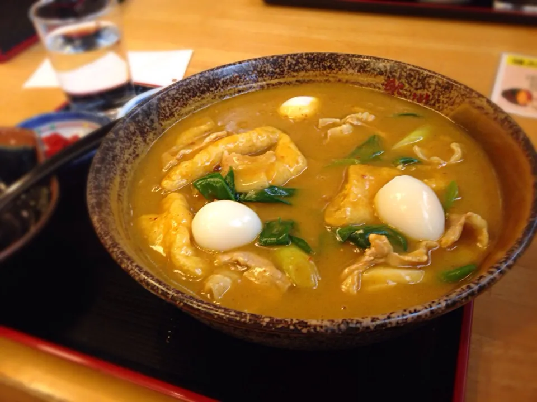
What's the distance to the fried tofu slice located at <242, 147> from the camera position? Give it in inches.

14.2

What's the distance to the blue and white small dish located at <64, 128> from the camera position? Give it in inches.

16.8

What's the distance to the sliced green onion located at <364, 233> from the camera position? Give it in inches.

12.2

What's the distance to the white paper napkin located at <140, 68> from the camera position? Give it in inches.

20.2

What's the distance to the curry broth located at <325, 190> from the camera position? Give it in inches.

13.4

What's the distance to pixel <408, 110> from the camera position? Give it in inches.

14.9

